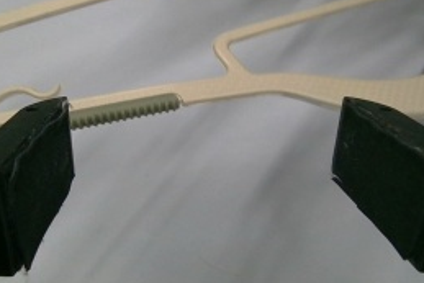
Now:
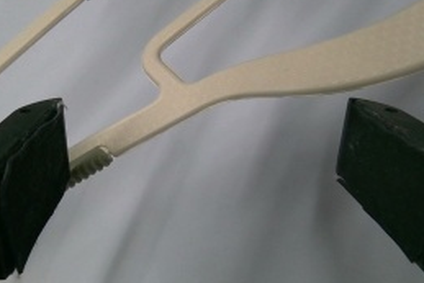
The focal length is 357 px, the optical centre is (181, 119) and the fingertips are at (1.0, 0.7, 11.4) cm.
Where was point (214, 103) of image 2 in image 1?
[271, 92]
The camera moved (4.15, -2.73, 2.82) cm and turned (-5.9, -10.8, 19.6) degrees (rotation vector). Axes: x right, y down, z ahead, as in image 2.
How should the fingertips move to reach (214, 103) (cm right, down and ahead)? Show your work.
Same point in image 1: (271, 92)
Lens distortion: small
Corrected for the turn = (271, 92) rotated by (5.9, 10.8, -19.6) degrees = (326, 9)
Parallax in x = 326 - 214 = 112 px
Pixels from centre = 326 - 181 = 145 px
Depth = (focal length * move right - pixels from centre * move ahead) / parallax = (357 * 4.15 - 145 * 2.82) / 112 = (1481.55 - 408.9) / 112 = 1072.65 / 112 = 9.6 cm
Right of the camera = (x - centre x) * depth / focal length = (214 - 181) * 9.6 / 357 = 0.9 cm
Down from the camera = (y - centre y) * depth / focal length = (103 - 119) * 9.6 / 357 = -0.4 cm
Offset = (right, down, depth) - fingertips = (0.9, -0.4, 9.6) - (1.0, 0.7, 11.4) = (-0.1, -1.1, -1.8) cm
If I closed now, would that point be between the fingertips? maybe
